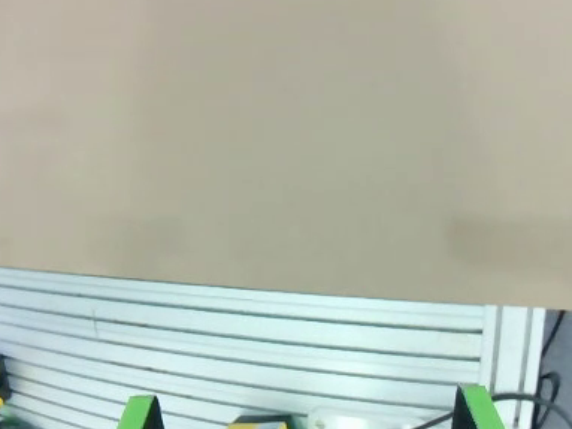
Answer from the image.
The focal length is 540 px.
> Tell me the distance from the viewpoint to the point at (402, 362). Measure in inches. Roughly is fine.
Approximately 21 in.
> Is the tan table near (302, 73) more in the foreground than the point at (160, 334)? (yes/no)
Yes.
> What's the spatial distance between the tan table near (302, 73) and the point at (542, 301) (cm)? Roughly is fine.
Approximately 23 cm.
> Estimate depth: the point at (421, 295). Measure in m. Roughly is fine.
Approximately 0.38 m.
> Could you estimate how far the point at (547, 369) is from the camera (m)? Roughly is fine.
Approximately 1.18 m.
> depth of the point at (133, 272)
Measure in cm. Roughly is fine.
Approximately 46 cm.
